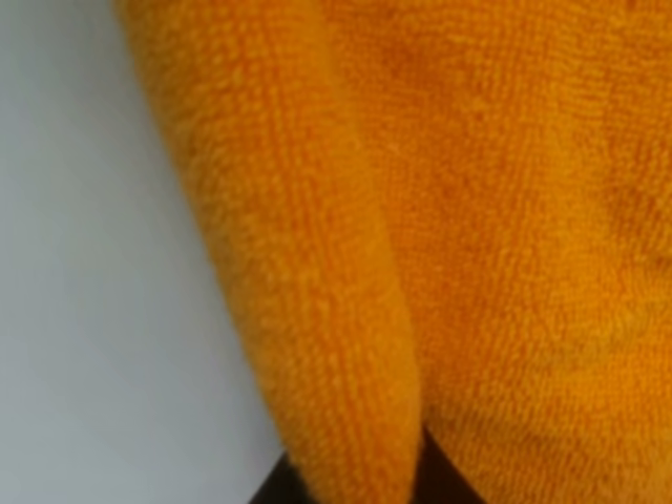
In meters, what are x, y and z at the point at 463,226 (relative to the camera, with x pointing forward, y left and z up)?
(0.108, -0.021, 0.005)

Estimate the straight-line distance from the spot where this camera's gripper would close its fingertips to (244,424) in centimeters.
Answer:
2.0

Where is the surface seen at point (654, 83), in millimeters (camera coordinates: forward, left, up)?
(106, -52, 28)

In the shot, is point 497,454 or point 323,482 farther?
point 497,454

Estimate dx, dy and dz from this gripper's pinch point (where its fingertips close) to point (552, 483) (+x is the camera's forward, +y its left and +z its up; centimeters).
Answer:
(0.2, -3.8, -1.4)

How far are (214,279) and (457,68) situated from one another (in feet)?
0.169

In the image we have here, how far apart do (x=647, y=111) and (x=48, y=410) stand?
0.114 m

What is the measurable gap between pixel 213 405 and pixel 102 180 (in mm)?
45

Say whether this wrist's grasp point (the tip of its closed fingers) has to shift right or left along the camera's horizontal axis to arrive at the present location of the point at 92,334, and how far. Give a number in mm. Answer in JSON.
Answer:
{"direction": "left", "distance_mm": 44}

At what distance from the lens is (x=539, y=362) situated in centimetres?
11.2

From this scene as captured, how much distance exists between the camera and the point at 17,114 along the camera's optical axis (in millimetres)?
94

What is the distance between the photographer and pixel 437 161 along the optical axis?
0.105m

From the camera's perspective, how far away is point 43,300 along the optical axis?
105mm

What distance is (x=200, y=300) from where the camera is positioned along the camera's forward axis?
10.8 cm

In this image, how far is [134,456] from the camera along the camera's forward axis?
119 millimetres

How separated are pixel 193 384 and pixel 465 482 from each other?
5.1cm

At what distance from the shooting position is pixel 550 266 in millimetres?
110

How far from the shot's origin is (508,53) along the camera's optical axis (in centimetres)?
9.8

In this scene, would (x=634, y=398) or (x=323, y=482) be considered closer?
(x=323, y=482)

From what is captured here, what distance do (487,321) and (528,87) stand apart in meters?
0.039

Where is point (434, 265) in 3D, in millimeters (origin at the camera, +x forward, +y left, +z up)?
(110, -17, -2)

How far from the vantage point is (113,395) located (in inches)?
4.48
